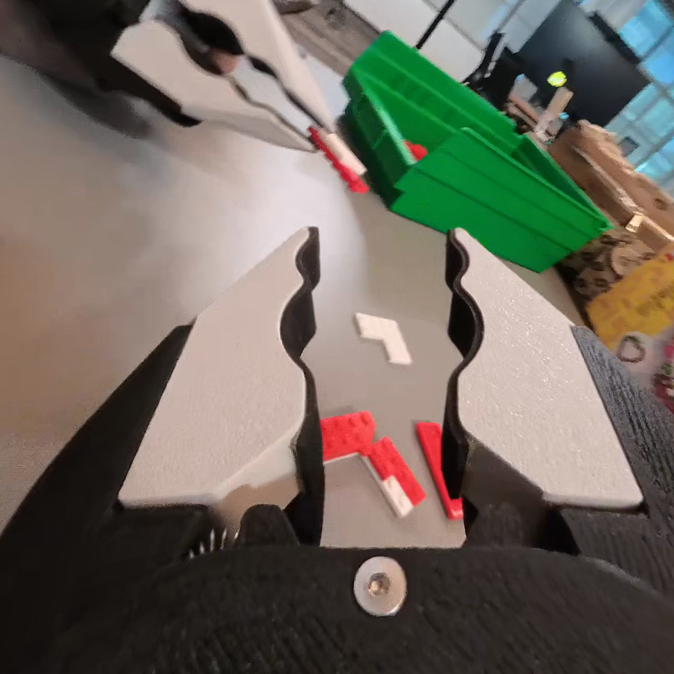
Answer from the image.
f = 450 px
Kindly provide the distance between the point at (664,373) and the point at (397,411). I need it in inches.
13.7 inches
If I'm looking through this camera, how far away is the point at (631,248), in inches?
21.9 inches
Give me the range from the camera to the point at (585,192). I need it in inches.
22.4 inches
